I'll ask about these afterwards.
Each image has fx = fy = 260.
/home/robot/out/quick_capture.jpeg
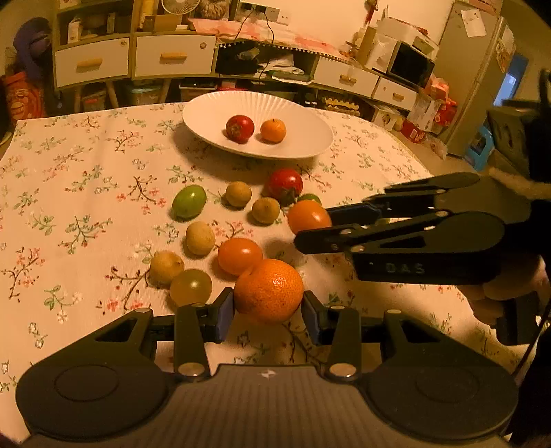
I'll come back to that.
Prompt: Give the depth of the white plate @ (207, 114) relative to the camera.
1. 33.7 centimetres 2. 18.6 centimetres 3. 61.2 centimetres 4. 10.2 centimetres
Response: 1.

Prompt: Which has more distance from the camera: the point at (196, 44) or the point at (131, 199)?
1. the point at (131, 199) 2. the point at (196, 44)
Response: 2.

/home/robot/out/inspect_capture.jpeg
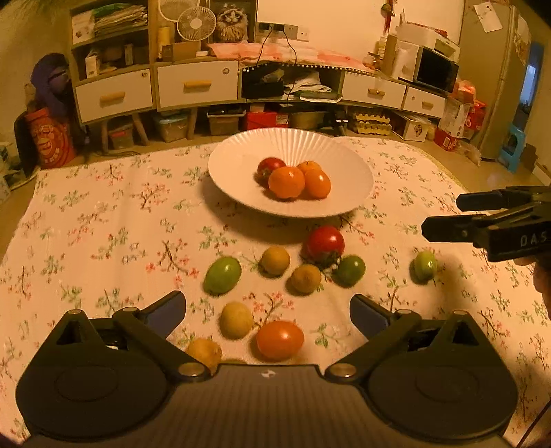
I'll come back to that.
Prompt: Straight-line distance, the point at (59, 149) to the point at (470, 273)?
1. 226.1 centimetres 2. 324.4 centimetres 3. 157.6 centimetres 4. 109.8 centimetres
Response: 3.

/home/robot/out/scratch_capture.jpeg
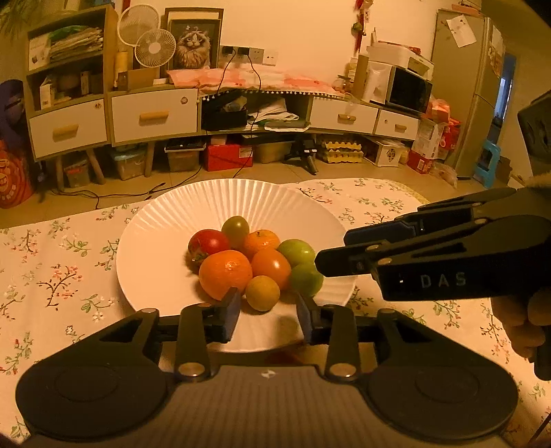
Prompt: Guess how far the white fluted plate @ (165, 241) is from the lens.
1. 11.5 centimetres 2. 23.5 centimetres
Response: 2.

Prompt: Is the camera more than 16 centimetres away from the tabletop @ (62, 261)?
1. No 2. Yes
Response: 2.

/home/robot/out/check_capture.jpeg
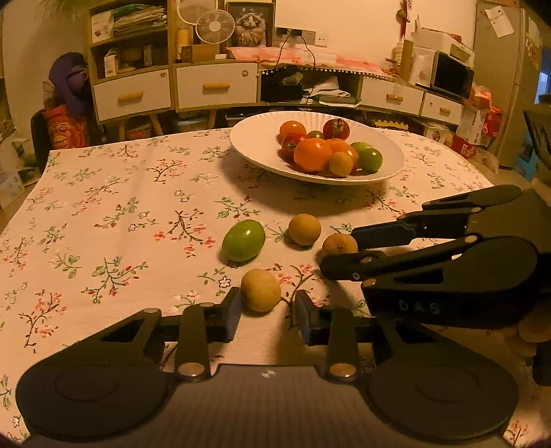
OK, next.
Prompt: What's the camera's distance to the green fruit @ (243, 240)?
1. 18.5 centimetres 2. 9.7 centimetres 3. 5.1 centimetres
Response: 1.

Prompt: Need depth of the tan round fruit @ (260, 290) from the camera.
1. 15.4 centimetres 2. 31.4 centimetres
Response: 1.

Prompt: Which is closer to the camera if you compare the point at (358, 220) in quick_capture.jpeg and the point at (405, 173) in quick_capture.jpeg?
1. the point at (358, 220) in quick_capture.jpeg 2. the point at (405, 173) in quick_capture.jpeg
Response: 1.

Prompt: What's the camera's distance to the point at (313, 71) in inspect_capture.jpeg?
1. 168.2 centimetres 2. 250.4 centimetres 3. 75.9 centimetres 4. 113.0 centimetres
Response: 4.

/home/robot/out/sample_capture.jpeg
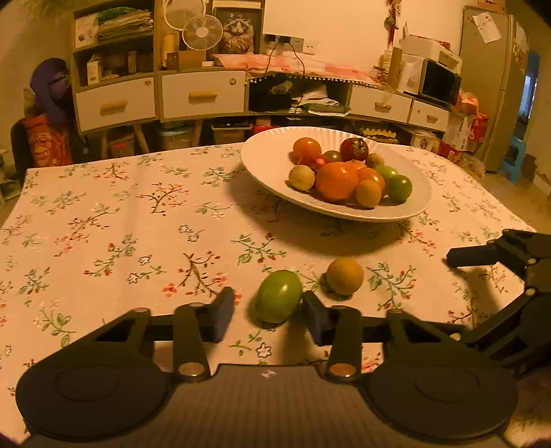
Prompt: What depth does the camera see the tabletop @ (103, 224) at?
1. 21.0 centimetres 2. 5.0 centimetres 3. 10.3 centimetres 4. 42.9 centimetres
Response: 1.

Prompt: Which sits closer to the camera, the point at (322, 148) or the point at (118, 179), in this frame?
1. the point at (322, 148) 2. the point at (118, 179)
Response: 2.

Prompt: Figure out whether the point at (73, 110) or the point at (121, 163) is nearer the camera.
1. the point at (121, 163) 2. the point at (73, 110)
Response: 1.

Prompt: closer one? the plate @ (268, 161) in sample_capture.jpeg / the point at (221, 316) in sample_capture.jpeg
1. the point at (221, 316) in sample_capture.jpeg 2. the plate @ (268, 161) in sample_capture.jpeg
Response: 1.

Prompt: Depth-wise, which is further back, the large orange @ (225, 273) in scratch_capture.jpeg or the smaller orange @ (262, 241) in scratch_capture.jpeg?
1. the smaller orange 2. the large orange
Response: 1.

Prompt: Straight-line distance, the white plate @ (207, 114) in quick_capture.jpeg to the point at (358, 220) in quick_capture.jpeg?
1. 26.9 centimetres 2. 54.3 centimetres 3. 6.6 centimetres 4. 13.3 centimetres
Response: 1.

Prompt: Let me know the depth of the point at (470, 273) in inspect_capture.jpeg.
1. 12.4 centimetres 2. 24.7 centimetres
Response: 2.

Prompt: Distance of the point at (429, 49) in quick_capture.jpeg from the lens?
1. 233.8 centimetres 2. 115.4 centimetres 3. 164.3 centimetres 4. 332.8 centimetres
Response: 2.

